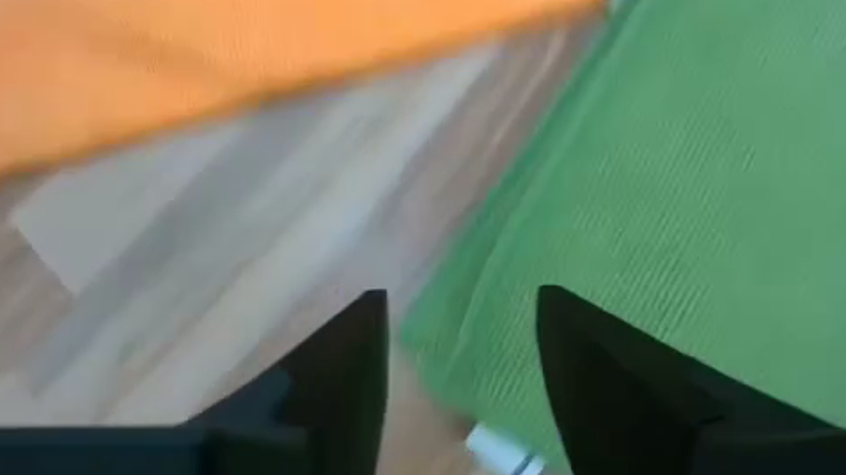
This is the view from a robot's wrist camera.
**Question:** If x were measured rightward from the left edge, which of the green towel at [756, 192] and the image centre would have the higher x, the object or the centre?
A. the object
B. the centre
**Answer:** A

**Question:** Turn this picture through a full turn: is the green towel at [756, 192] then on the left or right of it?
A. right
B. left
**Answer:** A

